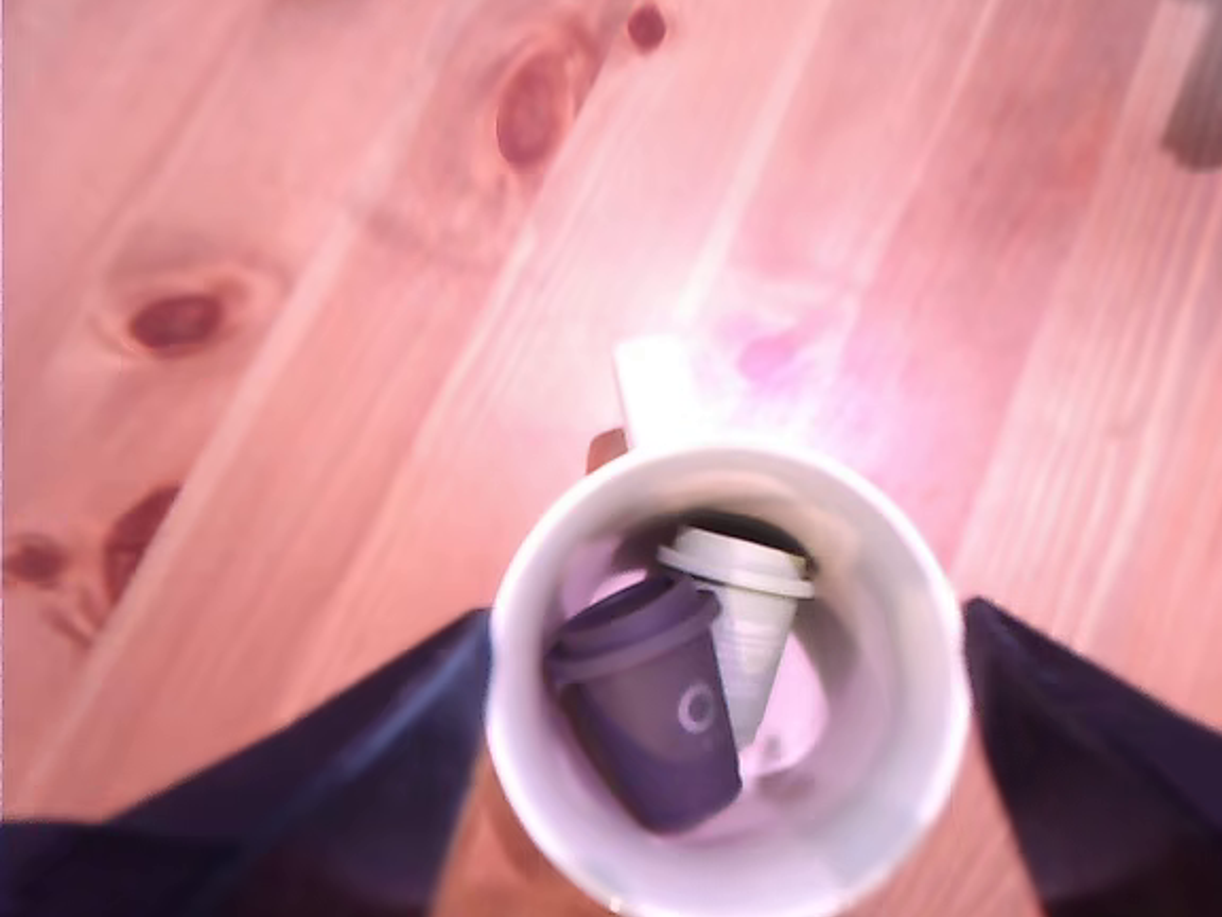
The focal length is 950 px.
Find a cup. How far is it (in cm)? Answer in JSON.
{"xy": [851, 760], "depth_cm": 20.0}
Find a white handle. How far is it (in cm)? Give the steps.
Position in the image: (652, 370)
Opposite edges: (619, 399), (692, 385)
Span in pixels = √((692 − 619)² + (399 − 385)²) = 74 px
Actual span ≈ 1.4 cm
Distance from the camera = focal length × actual span / span in pixels = 950 × 1.4 / 74 = 18.0 cm
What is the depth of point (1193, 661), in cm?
24.2
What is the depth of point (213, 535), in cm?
23.8
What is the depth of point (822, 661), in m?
0.231
